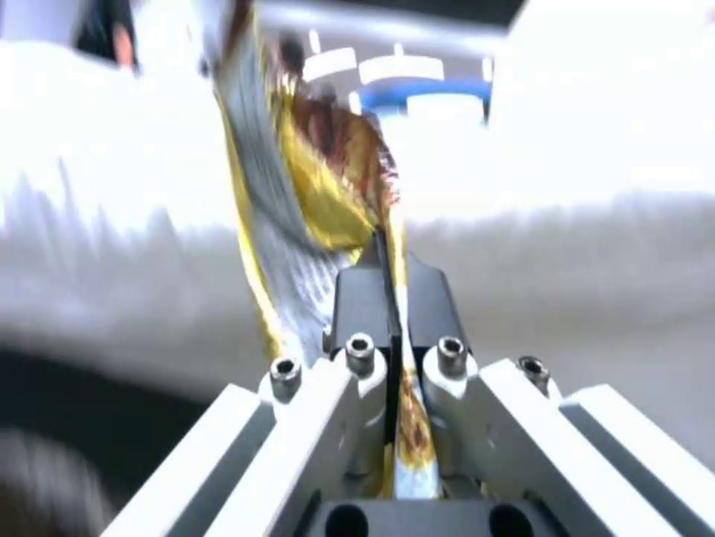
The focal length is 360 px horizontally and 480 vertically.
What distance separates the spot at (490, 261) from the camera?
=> Depth: 0.274 m.
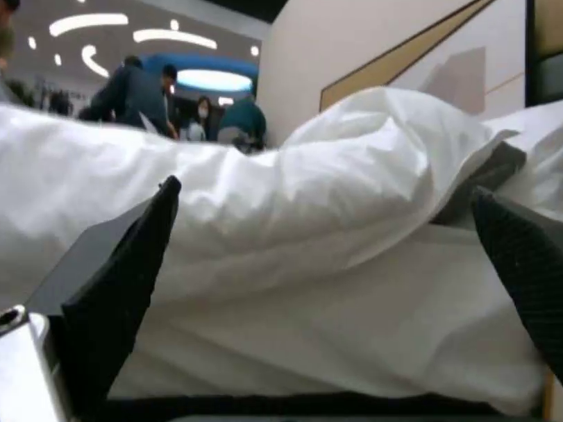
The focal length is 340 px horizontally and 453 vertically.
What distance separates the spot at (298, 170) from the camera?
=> Depth: 0.419 m.
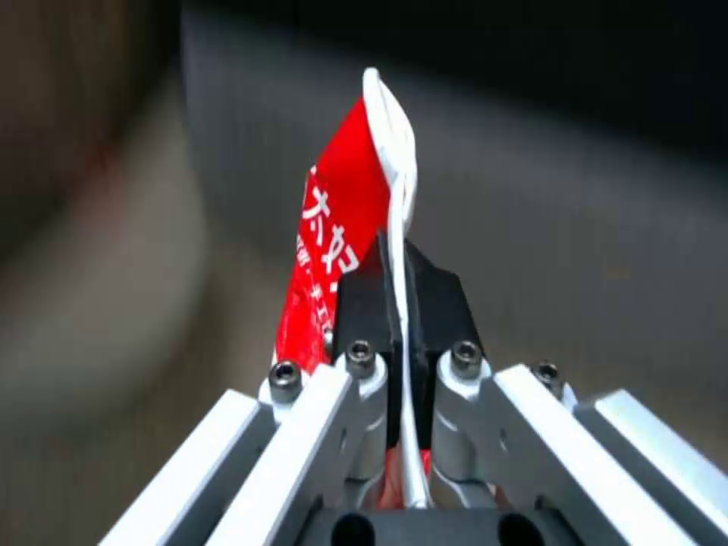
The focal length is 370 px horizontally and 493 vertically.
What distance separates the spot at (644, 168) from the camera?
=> Depth: 0.284 m.
